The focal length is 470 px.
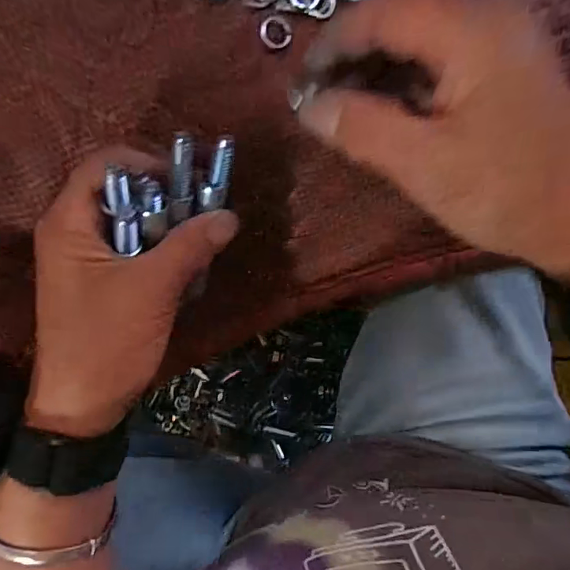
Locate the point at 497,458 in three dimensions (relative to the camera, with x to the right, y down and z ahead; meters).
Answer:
(0.146, 0.121, 0.318)

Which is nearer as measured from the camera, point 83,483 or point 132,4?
point 83,483

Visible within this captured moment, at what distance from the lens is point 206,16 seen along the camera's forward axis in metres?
0.228

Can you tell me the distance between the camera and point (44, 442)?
0.612 feet

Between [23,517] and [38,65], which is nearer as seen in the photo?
[23,517]

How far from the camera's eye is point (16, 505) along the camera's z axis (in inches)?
7.47

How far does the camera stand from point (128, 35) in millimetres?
223

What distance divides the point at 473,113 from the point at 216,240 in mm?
113

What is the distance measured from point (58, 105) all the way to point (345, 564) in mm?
243

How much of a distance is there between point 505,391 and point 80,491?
272 mm

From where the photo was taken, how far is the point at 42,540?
0.193m

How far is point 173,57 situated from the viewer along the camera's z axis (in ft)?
0.743

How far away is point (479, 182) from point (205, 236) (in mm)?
112

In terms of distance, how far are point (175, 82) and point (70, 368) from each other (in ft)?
0.452

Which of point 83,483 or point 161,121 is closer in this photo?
point 83,483

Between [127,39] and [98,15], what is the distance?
0.60 inches

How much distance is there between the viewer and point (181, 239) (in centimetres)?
20.7

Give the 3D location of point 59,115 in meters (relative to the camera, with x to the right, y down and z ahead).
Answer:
(-0.103, -0.076, 0.220)

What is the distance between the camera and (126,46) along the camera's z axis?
0.223 metres

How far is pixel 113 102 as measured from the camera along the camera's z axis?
222 millimetres

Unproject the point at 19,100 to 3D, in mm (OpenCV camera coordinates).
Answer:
(-120, -82, 218)
